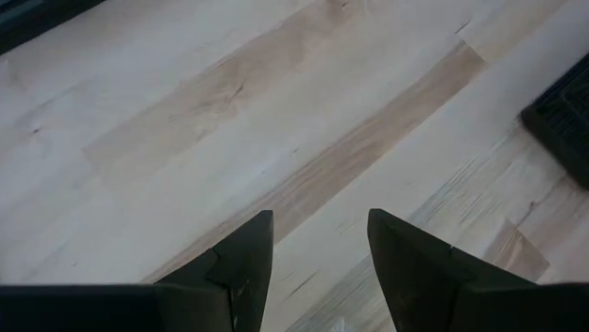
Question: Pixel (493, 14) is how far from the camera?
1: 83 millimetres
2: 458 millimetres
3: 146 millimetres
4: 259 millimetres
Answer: 4

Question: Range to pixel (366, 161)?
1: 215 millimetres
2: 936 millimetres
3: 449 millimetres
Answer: 1

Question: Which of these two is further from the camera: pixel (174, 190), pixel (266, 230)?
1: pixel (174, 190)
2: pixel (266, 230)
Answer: 1

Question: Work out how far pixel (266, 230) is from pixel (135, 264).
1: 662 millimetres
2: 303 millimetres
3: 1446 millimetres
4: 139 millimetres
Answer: 4

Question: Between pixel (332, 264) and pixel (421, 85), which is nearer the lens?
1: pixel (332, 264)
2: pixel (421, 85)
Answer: 1

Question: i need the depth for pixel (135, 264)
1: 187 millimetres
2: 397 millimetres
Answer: 1

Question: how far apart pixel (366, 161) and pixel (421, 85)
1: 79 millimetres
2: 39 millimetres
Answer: 1

